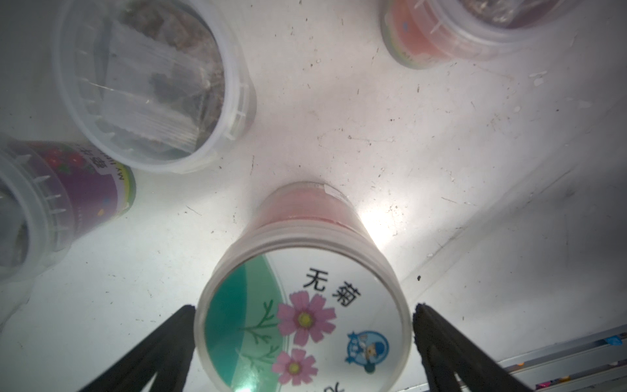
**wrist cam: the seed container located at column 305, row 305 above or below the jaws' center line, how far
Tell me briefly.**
Estimate: 1.8 cm up.

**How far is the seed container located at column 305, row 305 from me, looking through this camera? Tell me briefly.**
Maybe 8.0 cm.

